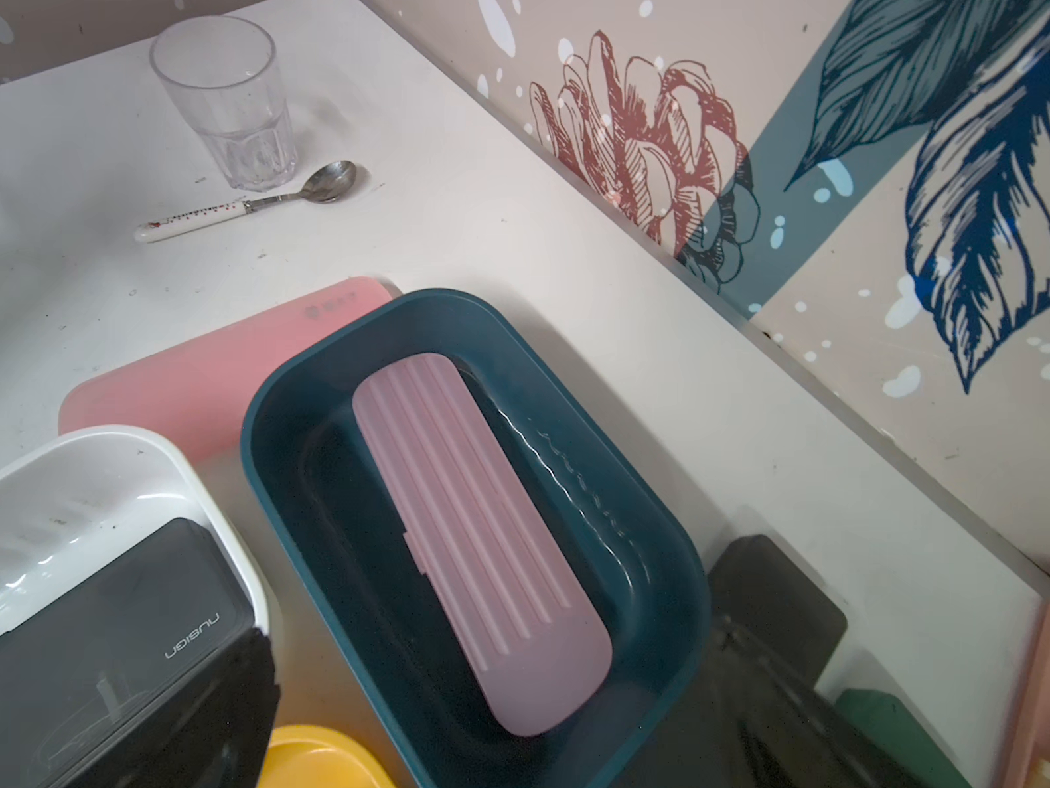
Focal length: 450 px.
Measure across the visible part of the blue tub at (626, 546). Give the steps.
Real size ≈ 17.0 cm
Opposite edges: (335, 639), (631, 467)
Size in pixels = √((631 − 335)² + (639 − 467)²) = 342 px
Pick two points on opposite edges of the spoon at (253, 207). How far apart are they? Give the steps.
Real size ≈ 17.3 cm
Opposite edges: (147, 242), (356, 174)
Size in pixels = √((356 − 147)² + (242 − 174)²) = 220 px
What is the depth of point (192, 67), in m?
0.336
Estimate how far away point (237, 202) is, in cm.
38.2
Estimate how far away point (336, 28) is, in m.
0.496
